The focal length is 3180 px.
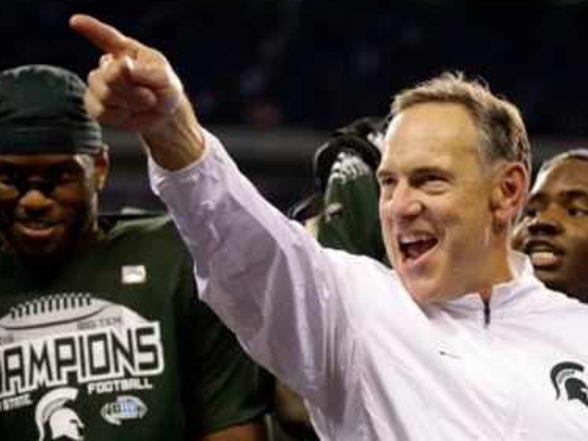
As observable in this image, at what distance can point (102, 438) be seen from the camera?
7.89 meters

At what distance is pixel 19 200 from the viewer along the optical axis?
7903 mm

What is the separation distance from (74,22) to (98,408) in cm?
163

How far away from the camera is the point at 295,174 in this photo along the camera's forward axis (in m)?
8.06

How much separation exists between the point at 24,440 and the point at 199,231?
154 cm

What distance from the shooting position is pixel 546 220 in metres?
8.08

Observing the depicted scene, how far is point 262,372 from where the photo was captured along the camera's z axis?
7921mm

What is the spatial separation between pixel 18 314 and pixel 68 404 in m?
0.26

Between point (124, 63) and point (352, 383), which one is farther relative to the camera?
point (352, 383)

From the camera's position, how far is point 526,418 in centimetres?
746

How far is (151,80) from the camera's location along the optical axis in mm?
6200

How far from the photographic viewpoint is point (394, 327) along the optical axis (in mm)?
7425

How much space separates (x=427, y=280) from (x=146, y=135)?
4.24 ft

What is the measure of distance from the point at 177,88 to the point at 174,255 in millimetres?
1697

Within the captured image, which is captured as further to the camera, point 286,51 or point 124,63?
point 286,51

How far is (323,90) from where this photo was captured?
809cm

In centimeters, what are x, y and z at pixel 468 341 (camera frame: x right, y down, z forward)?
(41, 29, 753)

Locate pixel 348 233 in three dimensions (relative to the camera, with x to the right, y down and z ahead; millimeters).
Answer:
(137, 31, 7937)

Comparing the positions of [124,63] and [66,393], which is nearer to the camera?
[124,63]

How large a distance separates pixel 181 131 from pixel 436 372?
51.1 inches

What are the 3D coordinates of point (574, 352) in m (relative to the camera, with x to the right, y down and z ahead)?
(0.68, 0.32, 7.74)
